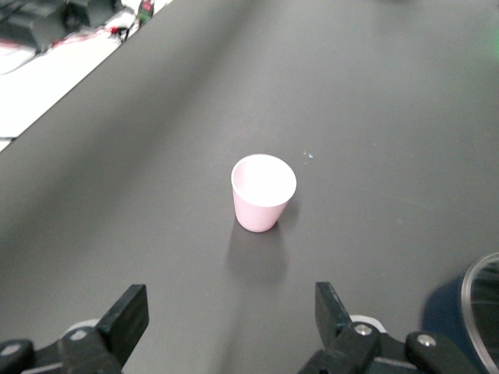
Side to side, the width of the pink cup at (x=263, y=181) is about 7.4 cm.
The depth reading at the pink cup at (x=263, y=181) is 39.3 cm.
